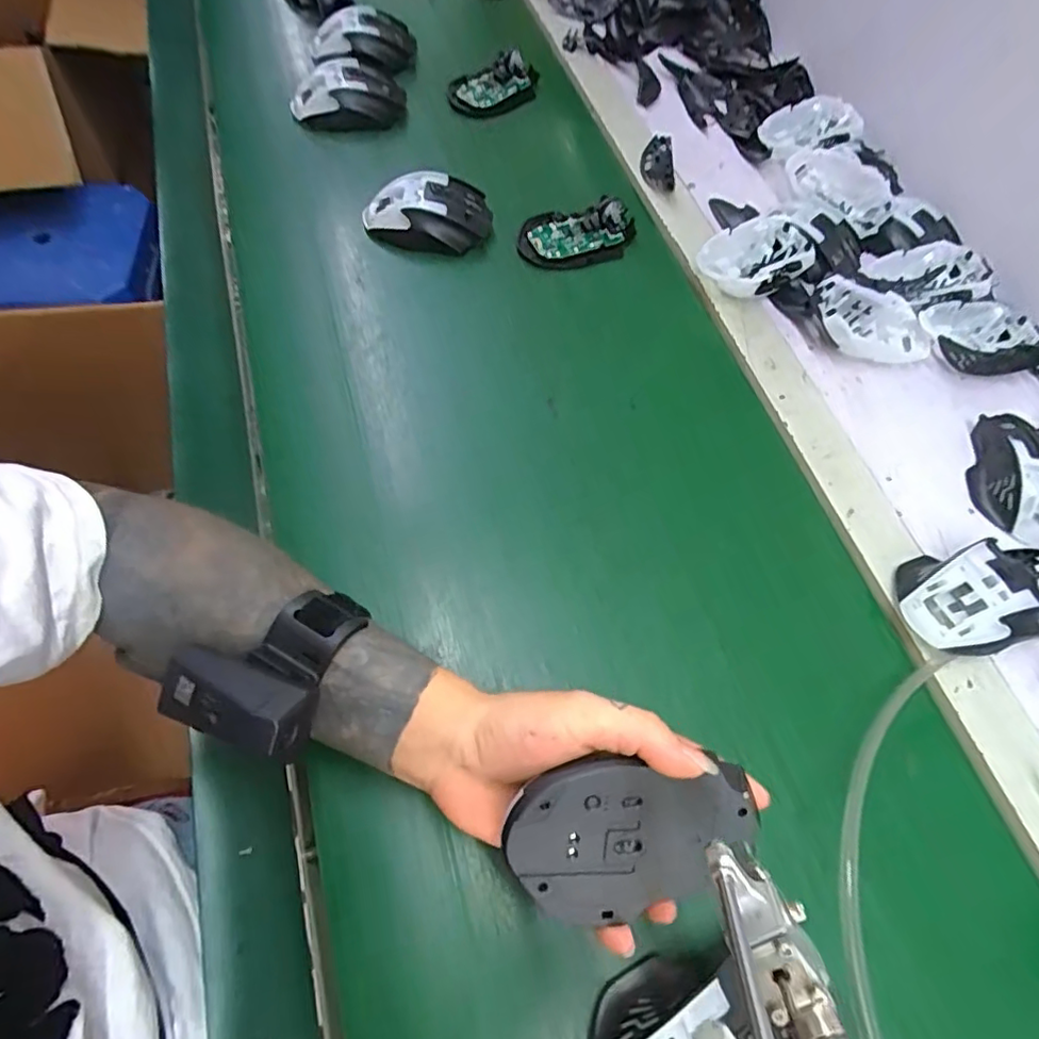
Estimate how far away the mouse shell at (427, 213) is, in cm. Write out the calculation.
Edges: (362, 212), (493, 228)
Physical span: about 12.1 cm
Span in pixels = sqrt((493 - 362)^2 + (228 - 212)^2) = 132 px
Focal length: about 600 px
Depth = focal length * physical span / span in pixels = 600 * 12.1 / 132 = 55.0 cm
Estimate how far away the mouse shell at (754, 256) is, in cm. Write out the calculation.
Edges: (711, 283), (804, 227)
Physical span: about 10.1 cm
Span in pixels = sqrt((804 - 711)^2 + (283 - 227)^2) = 109 px
Depth = focal length * physical span / span in pixels = 600 * 10.1 / 109 = 55.6 cm
